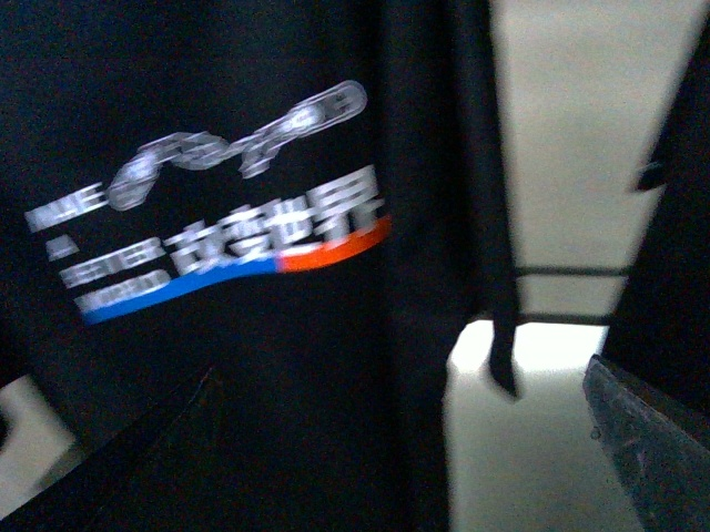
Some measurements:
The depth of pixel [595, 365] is 9.5cm.
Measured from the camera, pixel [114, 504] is 6.3cm away.
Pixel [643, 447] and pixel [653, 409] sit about 0.8cm from each other.
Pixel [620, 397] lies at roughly 8.6cm from the camera.
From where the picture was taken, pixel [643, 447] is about 8.0cm away.
